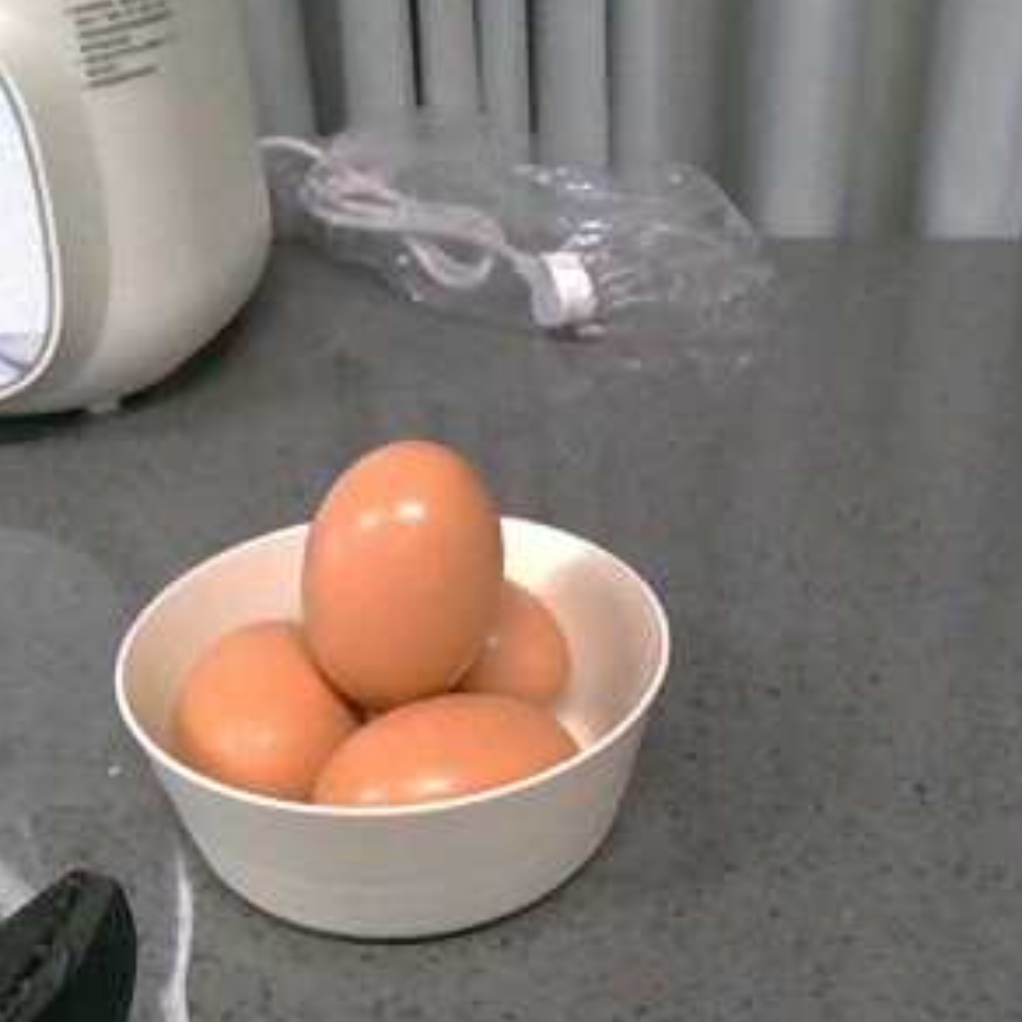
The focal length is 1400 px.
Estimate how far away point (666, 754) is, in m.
0.340
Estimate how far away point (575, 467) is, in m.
0.483
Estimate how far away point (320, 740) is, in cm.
28.8
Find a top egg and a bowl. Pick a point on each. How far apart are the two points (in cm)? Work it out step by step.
Top egg: at (404, 537), depth ≈ 28.0 cm
Bowl: at (428, 869), depth ≈ 26.3 cm
Gap in the image plane ≈ 6.4 cm
Depth gap = 28.0 − 26.3 = 1.7 cm
Total distance = √(gap in the image plane² + depth gap²) = √(6.4² + 1.7²) = 6.6 cm
